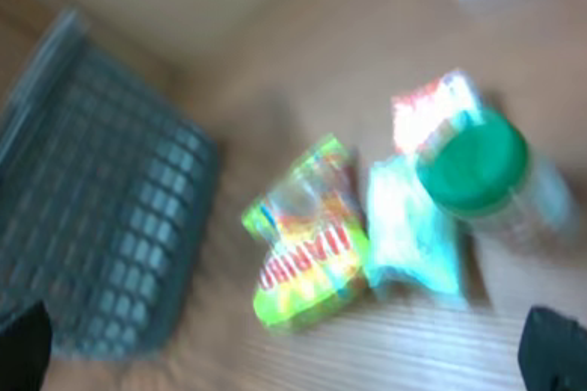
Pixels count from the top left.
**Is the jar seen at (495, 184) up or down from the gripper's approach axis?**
down

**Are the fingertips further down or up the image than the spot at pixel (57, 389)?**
up

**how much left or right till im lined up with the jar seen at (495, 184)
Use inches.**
right 4.8 inches

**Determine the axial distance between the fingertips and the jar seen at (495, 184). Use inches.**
7.0 inches

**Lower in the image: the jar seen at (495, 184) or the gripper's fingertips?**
the gripper's fingertips

